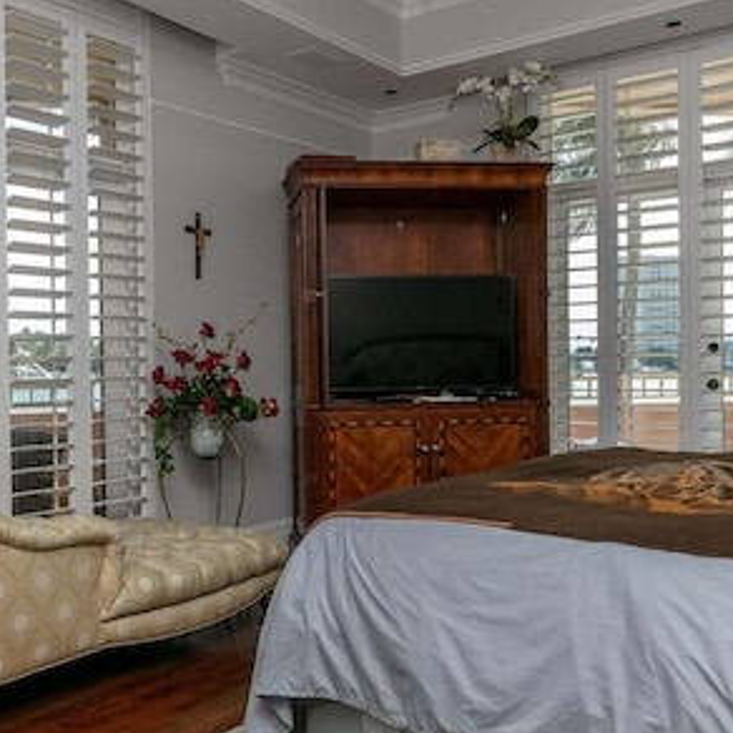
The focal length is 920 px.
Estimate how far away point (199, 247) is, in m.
4.848
